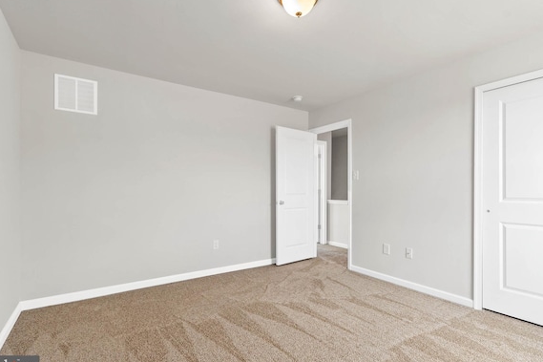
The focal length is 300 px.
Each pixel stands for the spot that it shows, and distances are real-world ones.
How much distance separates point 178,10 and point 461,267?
3.41 meters

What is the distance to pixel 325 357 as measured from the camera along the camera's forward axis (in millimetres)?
2048

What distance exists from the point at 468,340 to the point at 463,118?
6.51ft

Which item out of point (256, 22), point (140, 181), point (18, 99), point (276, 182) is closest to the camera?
point (256, 22)

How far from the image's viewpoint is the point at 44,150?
300 cm

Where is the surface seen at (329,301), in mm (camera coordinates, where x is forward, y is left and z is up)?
(3058, -590, -1210)

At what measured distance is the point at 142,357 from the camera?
208 cm

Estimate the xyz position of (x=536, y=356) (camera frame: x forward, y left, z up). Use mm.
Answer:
(2024, -1795, -1185)

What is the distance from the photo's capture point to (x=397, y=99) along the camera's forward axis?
141 inches

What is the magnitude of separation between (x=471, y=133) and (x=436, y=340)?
1.90m

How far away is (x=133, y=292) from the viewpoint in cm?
335

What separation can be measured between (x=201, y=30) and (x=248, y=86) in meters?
1.37

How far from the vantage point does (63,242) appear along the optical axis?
309cm

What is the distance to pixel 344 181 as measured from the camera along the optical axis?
6.53m

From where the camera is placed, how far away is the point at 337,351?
83.3 inches

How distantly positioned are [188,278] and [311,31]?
3107 mm

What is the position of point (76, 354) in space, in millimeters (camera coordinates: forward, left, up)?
(2126, 1327, -1185)

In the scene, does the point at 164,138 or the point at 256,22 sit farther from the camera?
the point at 164,138

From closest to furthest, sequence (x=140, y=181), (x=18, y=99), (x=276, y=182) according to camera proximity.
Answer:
(x=18, y=99), (x=140, y=181), (x=276, y=182)

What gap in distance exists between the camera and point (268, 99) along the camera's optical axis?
14.3 feet

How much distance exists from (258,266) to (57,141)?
2863 mm

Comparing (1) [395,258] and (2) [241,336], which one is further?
(1) [395,258]

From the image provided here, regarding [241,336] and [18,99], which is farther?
[18,99]
